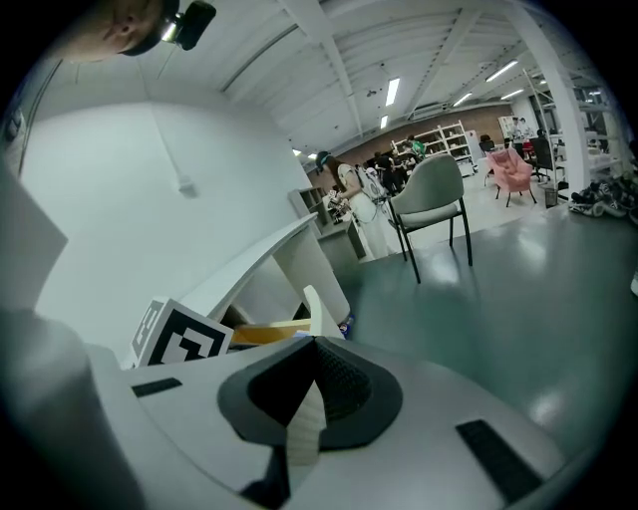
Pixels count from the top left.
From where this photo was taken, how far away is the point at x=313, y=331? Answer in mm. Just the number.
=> 171
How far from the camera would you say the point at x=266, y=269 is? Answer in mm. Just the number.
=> 1130
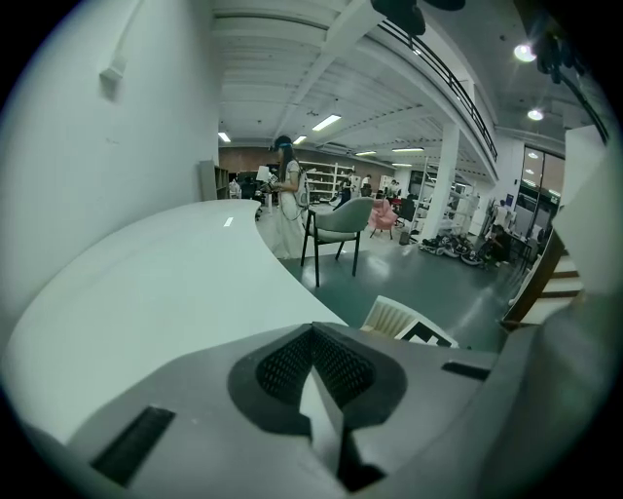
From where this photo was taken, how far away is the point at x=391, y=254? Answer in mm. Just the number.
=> 2063
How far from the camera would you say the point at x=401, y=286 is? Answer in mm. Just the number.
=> 1378
